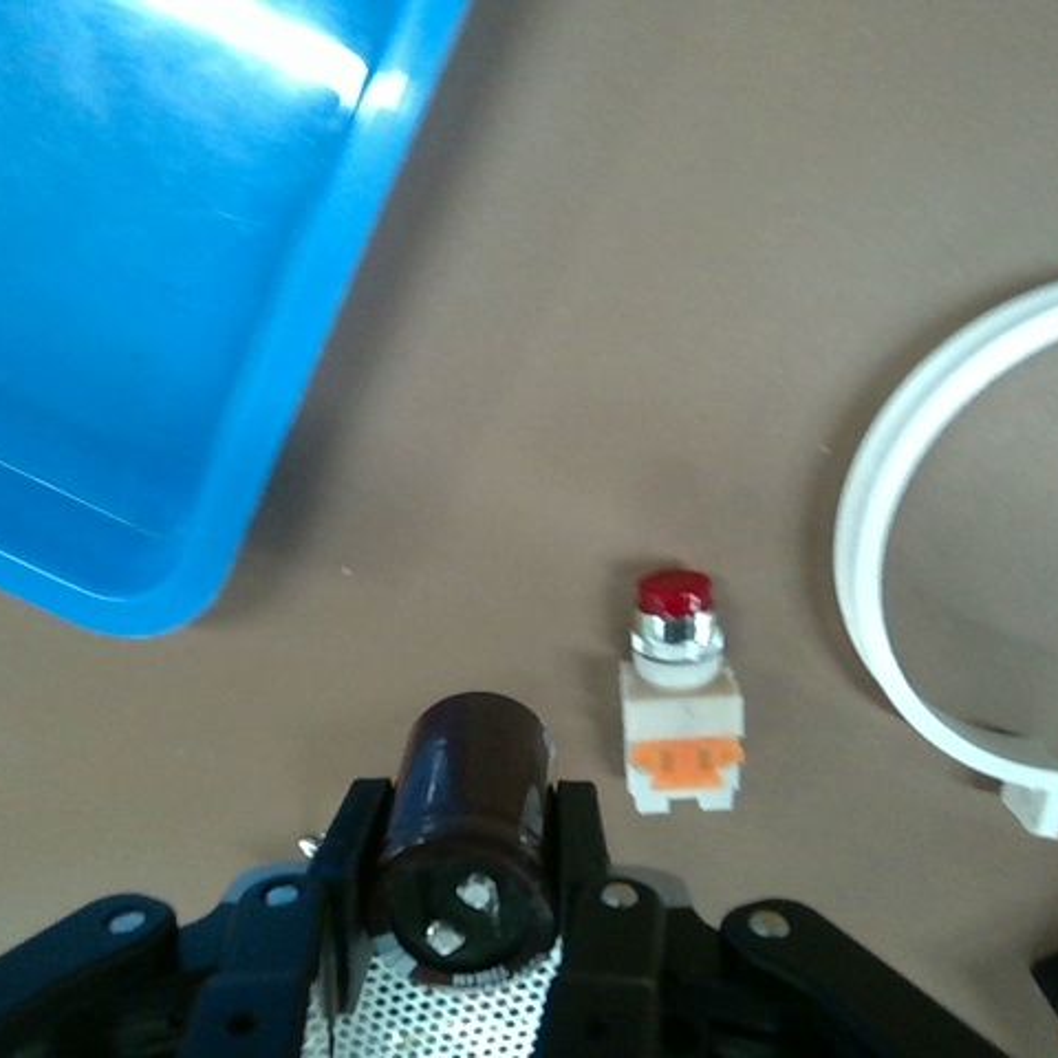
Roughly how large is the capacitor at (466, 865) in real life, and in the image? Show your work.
Real size ≈ 4.9 cm
Endpoints: (460, 695), (470, 975)
Size in the image = sqrt((470 - 460)^2 + (975 - 695)^2) = 280 px
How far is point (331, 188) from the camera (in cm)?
22.2
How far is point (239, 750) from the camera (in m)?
0.316
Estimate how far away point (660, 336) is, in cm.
26.1
